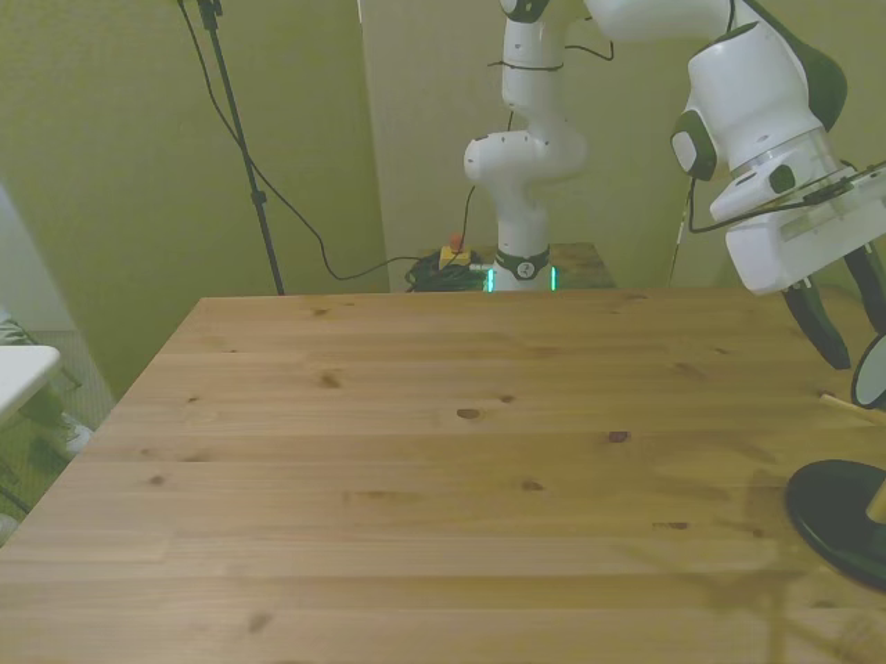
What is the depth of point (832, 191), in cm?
53.1
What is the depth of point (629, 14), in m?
0.688
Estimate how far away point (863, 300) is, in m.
0.577
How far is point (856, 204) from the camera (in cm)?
56.1
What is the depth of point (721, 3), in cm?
65.6
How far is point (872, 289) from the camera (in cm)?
56.5
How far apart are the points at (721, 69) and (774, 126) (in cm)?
7.5
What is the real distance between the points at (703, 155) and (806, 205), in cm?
11.9
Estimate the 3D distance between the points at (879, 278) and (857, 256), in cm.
3.1
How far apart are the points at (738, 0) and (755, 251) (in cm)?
35.1
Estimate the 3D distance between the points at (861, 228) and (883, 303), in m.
0.080
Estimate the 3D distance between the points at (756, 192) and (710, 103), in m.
0.119
